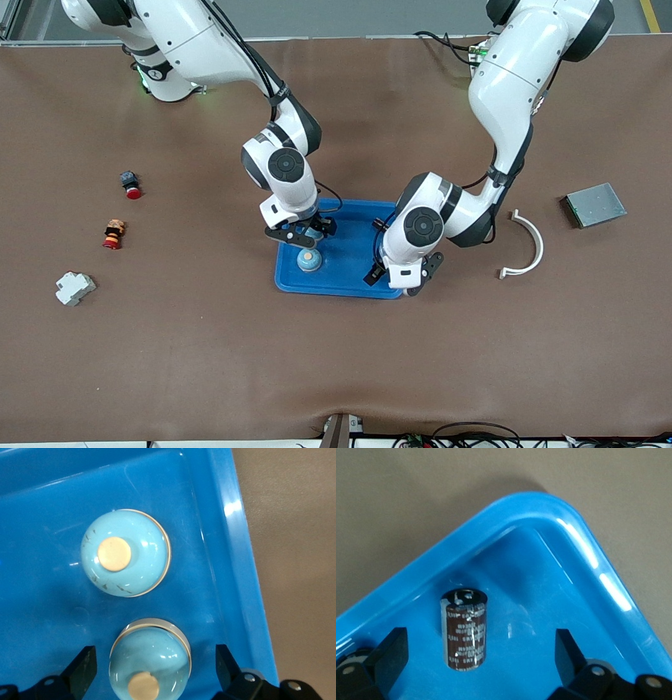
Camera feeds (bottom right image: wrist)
How much is the width of the dark brown capacitor at 463,630?
Answer:
Approx. 2.7 cm
Which one is less deep in the scene, the tray at 547,506 or the dark brown capacitor at 463,630?
Answer:
The tray
Distance between the tray at 547,506 and the dark brown capacitor at 463,630 please
Answer:
Approx. 8.7 cm
How big is the dark brown capacitor at 463,630 along its longest side?
Answer:
Approx. 5.2 cm
